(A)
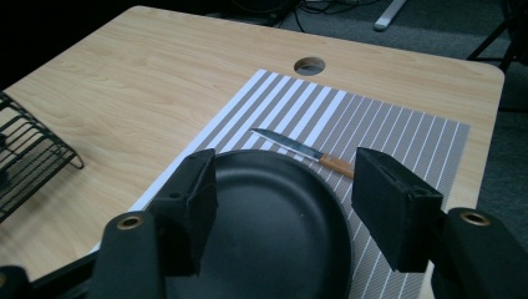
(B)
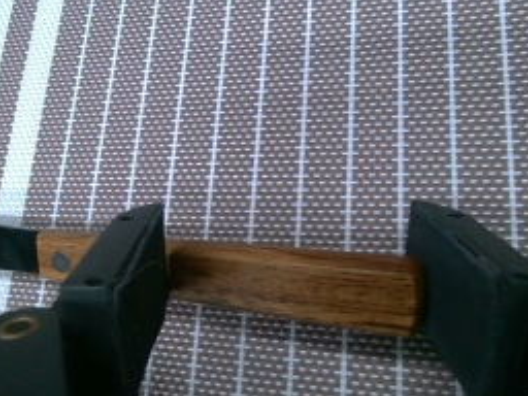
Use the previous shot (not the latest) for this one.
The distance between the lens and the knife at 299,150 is 33 centimeters.
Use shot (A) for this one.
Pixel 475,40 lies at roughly 139 centimeters from the camera.
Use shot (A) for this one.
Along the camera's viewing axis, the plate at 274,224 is 28 centimeters out.
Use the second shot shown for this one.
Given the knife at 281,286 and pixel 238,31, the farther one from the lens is pixel 238,31.
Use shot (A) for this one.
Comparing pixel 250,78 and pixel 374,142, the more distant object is pixel 250,78.
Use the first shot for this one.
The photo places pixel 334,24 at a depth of 168 centimeters.
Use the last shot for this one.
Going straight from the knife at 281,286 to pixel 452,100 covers 7 centimeters.
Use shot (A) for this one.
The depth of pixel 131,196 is 34 centimeters.
